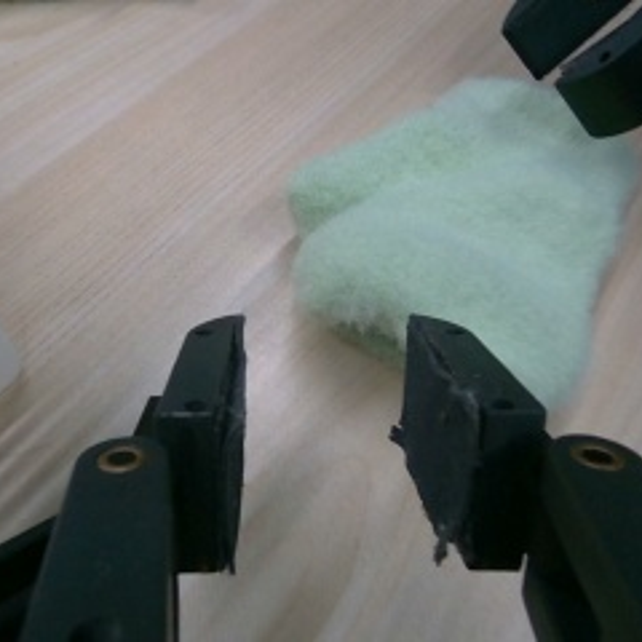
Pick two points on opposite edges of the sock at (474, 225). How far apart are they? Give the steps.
True span ≈ 8.0 cm
Edges: (295, 174), (609, 264)
Apparent span = √((609 − 295)² + (264 − 174)²) = 327 px
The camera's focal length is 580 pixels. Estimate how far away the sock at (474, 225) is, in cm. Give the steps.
Distance from the camera = focal length × true span / apparent span = 580 × 8.0 / 327 = 14.2 cm
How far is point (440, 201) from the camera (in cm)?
14.3
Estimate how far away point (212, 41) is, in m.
0.208
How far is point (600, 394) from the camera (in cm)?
14.5
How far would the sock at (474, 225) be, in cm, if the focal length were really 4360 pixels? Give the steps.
Distance from the camera = focal length × true span / apparent span = 4360 × 8.0 / 327 = 106.7 cm
